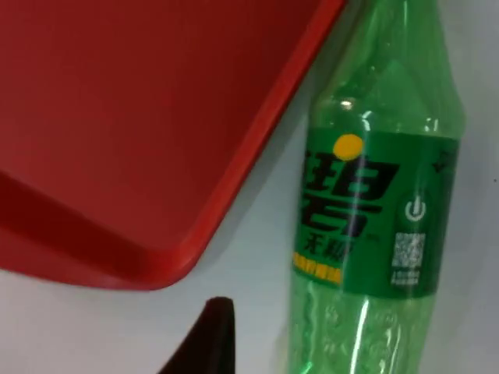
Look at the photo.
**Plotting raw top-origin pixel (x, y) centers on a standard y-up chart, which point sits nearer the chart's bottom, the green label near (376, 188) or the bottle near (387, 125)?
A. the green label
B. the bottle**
B

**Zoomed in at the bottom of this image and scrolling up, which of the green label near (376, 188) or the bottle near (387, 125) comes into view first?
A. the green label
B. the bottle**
A

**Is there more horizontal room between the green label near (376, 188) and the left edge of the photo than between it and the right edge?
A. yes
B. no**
A

